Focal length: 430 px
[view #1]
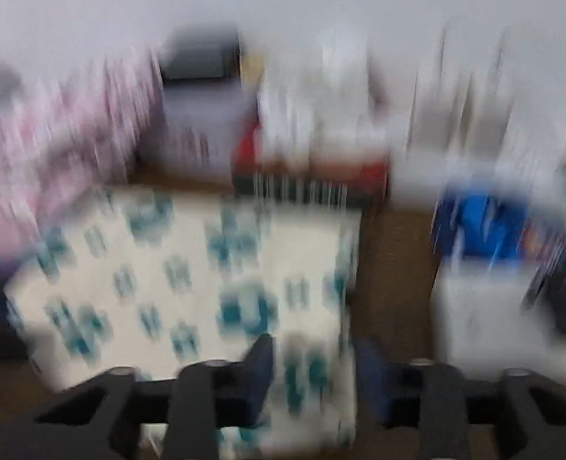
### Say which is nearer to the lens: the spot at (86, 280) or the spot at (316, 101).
The spot at (86, 280).

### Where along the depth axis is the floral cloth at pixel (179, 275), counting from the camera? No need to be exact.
0.21 m.

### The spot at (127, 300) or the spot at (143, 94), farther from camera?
The spot at (143, 94).

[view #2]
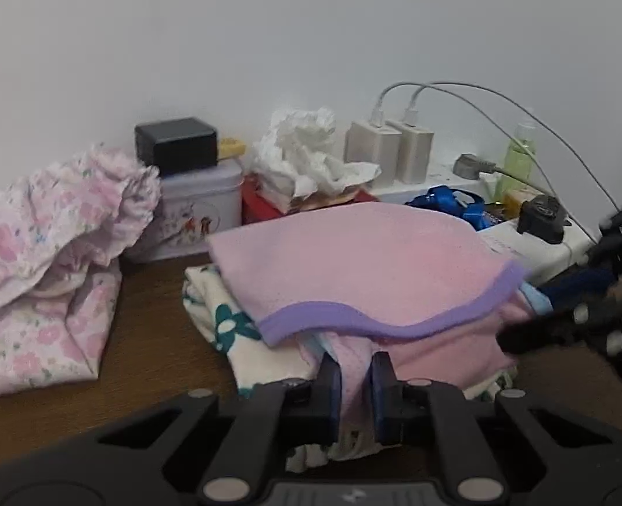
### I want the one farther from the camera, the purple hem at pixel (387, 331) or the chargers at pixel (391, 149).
The chargers.

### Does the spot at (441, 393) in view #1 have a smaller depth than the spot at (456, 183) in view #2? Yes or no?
Yes.

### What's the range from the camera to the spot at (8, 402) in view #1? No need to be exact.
0.22 m.

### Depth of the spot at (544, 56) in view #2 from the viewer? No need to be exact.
0.46 m.

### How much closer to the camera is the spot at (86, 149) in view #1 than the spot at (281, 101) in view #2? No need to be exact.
0.05 m.

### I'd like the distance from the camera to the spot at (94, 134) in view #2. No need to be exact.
0.32 m.

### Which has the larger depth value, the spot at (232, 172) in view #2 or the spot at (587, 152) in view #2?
The spot at (587, 152) in view #2.

